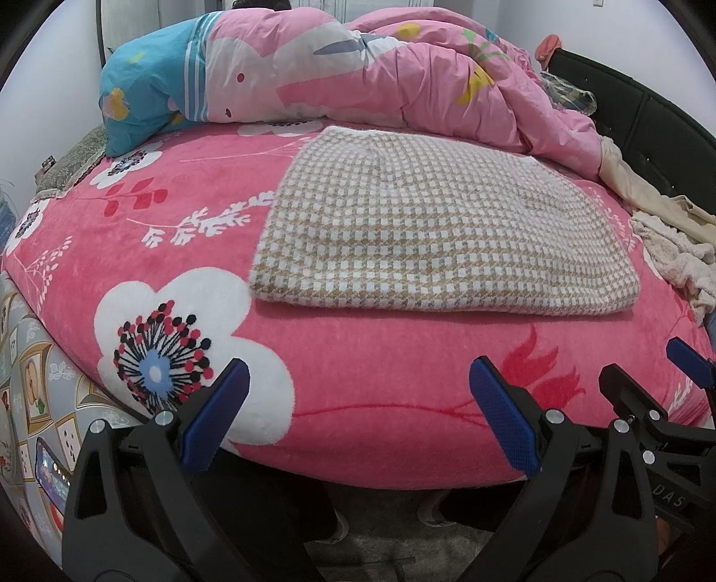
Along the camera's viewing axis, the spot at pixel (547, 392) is 19.4 cm out.
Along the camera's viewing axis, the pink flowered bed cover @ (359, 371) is 20.5 cm out.
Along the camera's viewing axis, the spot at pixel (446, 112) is 45.3 cm out.
